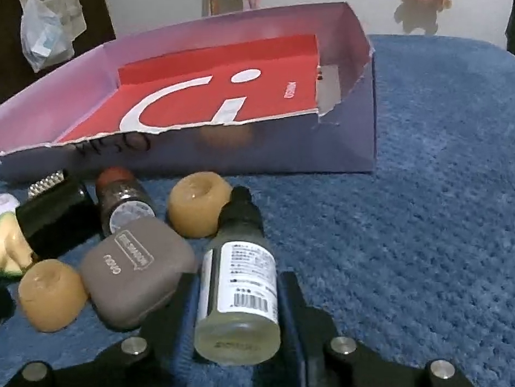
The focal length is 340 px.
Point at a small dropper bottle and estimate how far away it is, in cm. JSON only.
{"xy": [236, 318], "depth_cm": 9.3}
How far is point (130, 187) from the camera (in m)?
0.174
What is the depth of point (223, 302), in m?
0.096
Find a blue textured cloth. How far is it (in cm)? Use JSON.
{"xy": [507, 238], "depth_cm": 11.8}
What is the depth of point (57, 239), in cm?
16.5
